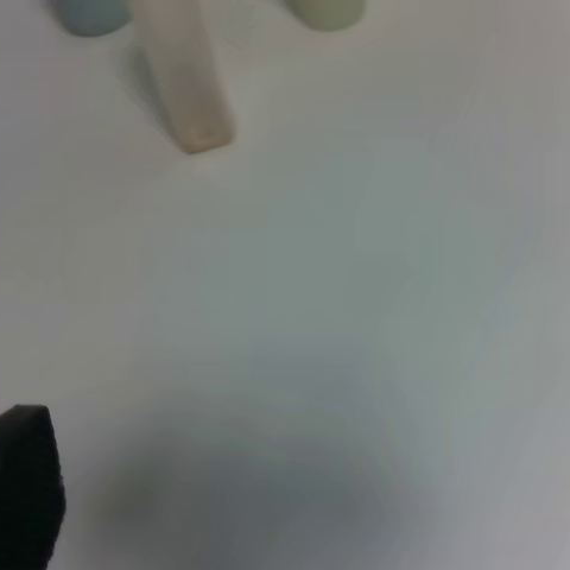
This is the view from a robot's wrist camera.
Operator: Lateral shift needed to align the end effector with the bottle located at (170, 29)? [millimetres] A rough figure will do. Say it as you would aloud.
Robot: left by ninety-eight millimetres
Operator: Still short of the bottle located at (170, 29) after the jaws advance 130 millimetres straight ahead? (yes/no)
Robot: yes
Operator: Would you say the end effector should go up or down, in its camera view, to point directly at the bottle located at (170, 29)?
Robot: up
